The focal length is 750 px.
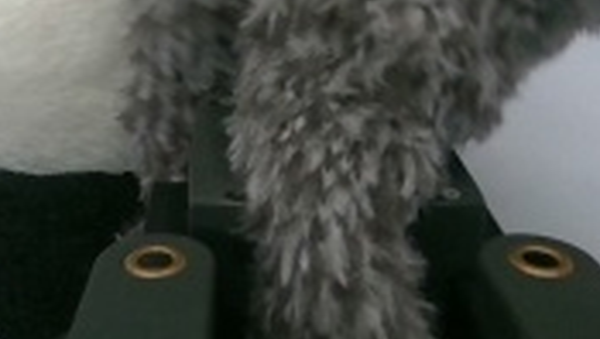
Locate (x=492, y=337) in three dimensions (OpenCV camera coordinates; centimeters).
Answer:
(1.7, 1.5, 7.1)

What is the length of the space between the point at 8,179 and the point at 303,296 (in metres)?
0.077

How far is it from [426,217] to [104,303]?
3.4 cm

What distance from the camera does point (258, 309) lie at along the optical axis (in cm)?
7.8

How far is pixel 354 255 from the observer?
0.074m

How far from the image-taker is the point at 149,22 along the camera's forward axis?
0.097 metres

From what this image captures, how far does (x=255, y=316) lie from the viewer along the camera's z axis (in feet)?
0.256

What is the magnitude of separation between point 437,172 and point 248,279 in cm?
2.3

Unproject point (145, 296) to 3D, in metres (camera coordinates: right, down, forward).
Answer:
(-0.014, 0.011, 0.068)

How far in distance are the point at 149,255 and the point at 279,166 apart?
0.053 ft

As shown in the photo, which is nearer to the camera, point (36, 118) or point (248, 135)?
point (248, 135)

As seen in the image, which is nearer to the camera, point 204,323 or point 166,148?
point 204,323

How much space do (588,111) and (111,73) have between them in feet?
0.449

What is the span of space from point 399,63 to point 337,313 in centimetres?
2.7

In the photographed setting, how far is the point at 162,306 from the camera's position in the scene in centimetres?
6.7

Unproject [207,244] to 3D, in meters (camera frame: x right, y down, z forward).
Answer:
(-0.010, 0.008, 0.080)

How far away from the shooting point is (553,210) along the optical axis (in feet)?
0.626

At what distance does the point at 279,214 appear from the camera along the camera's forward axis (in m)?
0.078

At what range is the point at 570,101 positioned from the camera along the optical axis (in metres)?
0.199

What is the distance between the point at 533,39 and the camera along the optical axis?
0.084 metres

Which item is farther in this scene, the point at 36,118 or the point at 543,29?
the point at 36,118
